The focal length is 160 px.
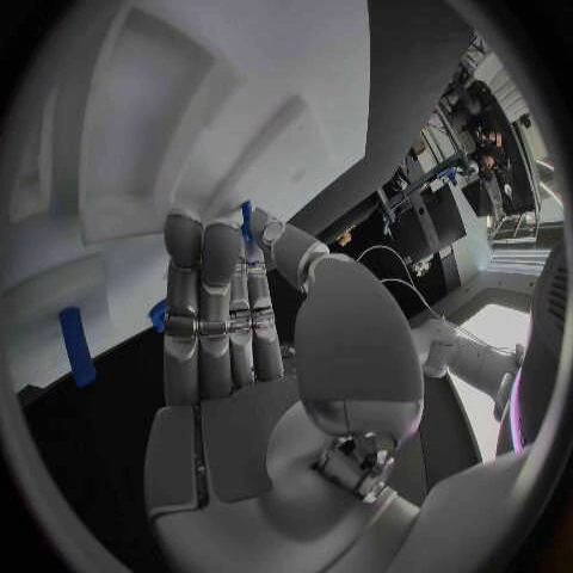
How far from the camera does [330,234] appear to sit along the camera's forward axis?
4.079 ft

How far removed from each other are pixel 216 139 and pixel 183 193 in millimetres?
33

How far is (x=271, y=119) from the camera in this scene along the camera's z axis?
0.068m

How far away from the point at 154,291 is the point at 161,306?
43mm

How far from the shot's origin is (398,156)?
0.831ft

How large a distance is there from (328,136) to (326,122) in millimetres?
17

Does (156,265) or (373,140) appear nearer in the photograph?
(156,265)

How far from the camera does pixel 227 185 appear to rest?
3.68 inches

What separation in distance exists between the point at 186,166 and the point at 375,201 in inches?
53.84

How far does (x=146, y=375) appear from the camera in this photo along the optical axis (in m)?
0.404

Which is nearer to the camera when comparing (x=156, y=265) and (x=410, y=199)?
(x=156, y=265)

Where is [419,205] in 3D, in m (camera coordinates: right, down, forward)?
(0.895, -0.415, 0.761)

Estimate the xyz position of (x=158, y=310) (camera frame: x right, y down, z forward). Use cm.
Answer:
(-16.8, 2.8, 17.8)

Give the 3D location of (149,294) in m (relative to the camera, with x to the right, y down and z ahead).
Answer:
(-0.147, 0.008, 0.141)

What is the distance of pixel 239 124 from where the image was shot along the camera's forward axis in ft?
0.202

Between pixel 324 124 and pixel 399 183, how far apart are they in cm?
200.2

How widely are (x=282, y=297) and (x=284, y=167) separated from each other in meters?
1.300

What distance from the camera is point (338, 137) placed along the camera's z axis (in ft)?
0.367

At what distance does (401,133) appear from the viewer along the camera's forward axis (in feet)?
0.520

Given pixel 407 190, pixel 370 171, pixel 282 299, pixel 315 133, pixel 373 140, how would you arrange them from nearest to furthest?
1. pixel 315 133
2. pixel 373 140
3. pixel 370 171
4. pixel 407 190
5. pixel 282 299

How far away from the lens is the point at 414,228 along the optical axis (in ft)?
2.809

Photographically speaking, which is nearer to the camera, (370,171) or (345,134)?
(345,134)

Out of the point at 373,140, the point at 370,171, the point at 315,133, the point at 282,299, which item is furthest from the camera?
the point at 282,299
